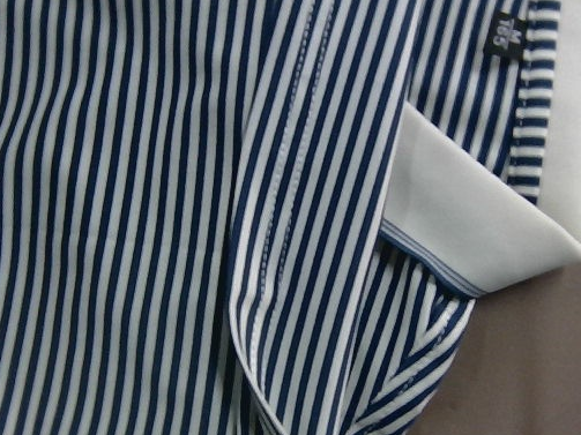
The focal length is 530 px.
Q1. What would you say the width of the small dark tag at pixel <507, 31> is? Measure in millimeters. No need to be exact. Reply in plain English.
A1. The width of the small dark tag at pixel <507, 31> is 13mm.

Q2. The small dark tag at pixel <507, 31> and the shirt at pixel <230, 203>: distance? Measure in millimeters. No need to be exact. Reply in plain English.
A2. The segment joining the small dark tag at pixel <507, 31> and the shirt at pixel <230, 203> has a length of 112mm.

